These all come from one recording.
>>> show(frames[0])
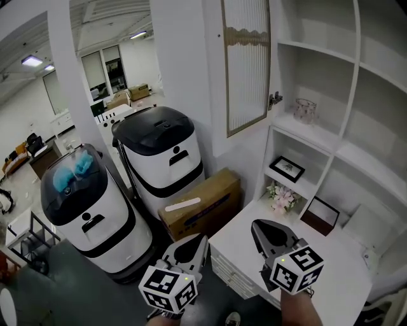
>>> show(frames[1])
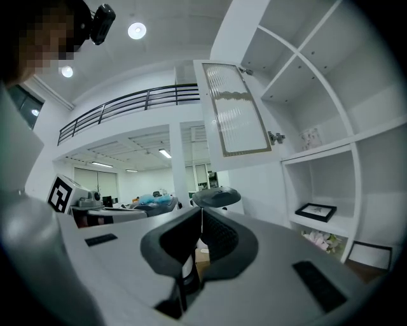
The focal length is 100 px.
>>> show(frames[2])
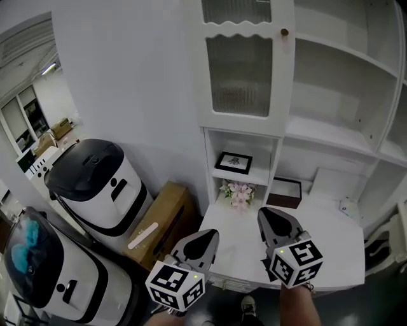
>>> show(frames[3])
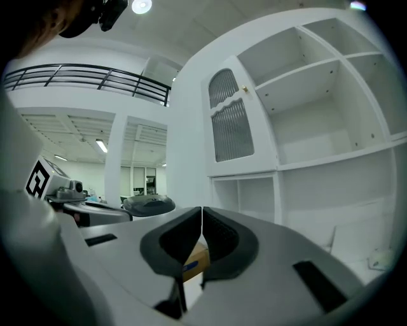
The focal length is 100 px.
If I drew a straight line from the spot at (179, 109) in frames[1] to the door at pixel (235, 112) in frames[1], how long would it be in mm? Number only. 1836
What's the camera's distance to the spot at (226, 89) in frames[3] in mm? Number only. 404
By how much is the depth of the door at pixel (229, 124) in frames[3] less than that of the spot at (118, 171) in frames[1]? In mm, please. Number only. 4130
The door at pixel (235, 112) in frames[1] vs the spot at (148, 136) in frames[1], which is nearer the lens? door at pixel (235, 112) in frames[1]
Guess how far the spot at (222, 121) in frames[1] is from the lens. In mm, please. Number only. 347
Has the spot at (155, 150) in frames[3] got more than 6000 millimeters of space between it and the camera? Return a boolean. False
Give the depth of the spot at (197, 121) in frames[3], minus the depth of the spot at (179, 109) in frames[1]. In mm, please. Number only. -801
